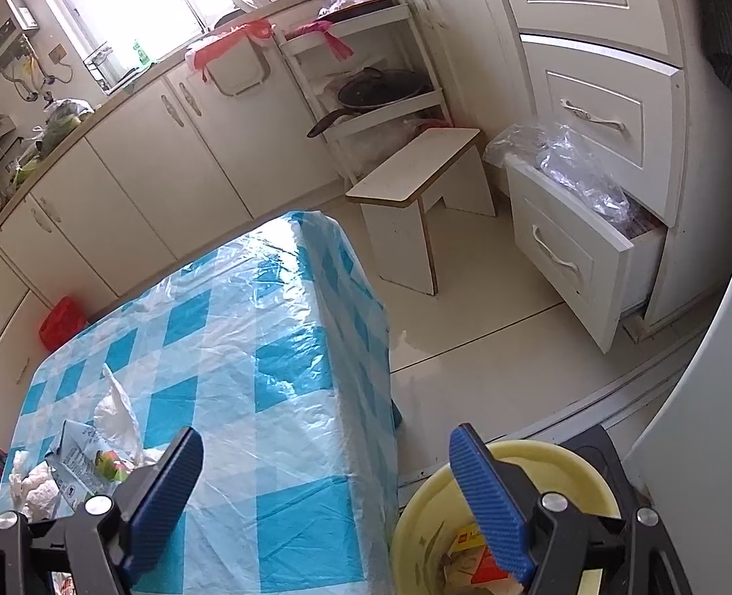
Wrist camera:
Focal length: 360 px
Tell me the depth offset from the yellow bin at (428, 559) to the spot at pixel (194, 196).
A) 17.8 inches
B) 59.4 inches
C) 32.5 inches
D) 108.2 inches
C
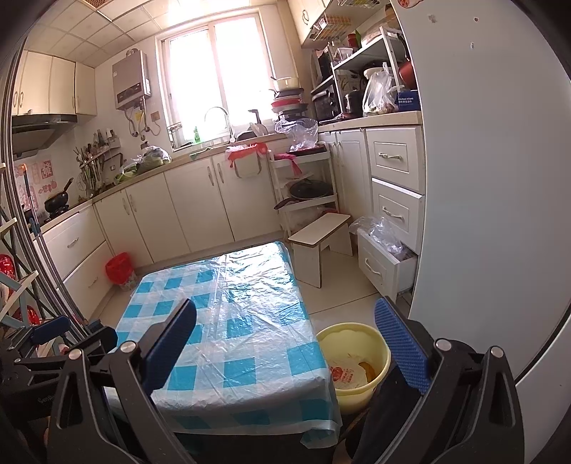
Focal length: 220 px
Tell me the depth offset from the yellow bucket at (357, 361) to the kitchen floor at (343, 286).
A) 30.4 inches
B) 14.1 inches
C) 20.7 inches
C
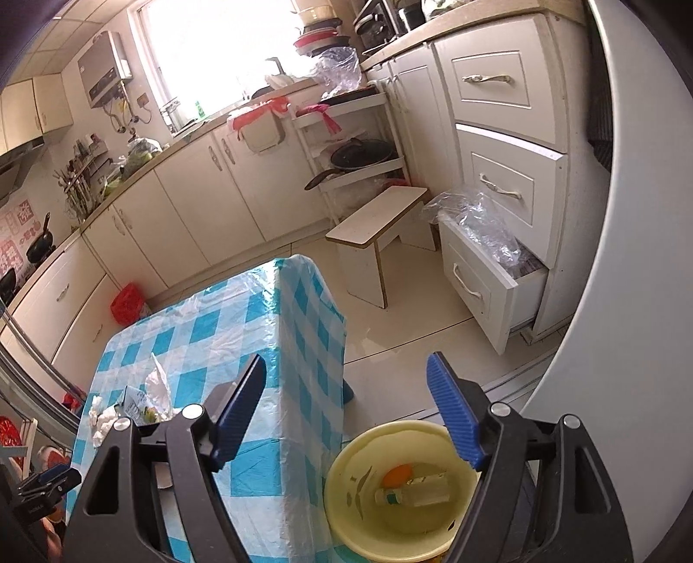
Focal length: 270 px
Tell me the depth offset from the yellow bin at (347, 490) to the white stool at (377, 225).
A) 36.0 inches
B) 16.7 inches
B
